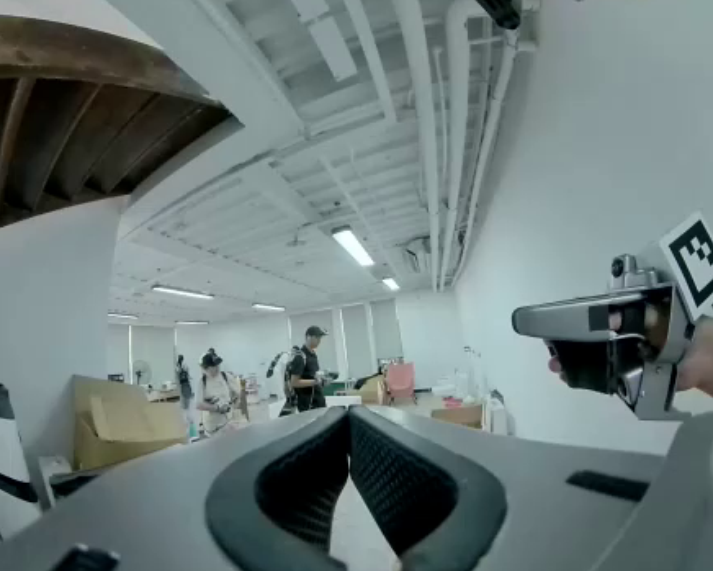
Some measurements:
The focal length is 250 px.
Comparing the spot at pixel (223, 206) with the spot at pixel (201, 146), the object at greater depth is the spot at pixel (223, 206).
From the lens, the spot at pixel (252, 360) is about 5.4 m away.
Measured point to point, the spot at pixel (489, 175) and the spot at pixel (365, 105) are 1.3 m apart.
In camera coordinates, the spot at pixel (489, 175) has a depth of 1.9 m.
The distance between the camera and the spot at pixel (296, 215) comes out to 2.1 m.
Comparing the spot at pixel (365, 105) and the spot at pixel (478, 172), the smaller distance from the camera belongs to the spot at pixel (365, 105).
